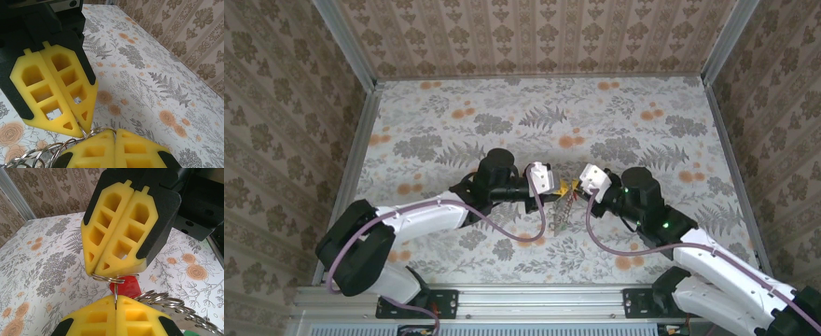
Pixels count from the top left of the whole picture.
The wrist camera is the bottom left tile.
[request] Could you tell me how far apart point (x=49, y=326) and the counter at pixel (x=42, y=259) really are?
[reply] 8.8 in.
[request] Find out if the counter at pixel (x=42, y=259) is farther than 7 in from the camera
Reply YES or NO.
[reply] YES.
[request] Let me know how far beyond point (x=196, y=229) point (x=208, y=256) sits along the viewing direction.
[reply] 7.9 in.
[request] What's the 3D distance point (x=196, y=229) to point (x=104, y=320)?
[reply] 3.8 in.
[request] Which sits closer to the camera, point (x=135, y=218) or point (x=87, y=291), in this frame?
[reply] Point (x=135, y=218).
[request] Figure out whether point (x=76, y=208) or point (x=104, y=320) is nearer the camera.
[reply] Point (x=104, y=320).
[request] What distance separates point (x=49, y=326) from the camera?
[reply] 10.5 in.
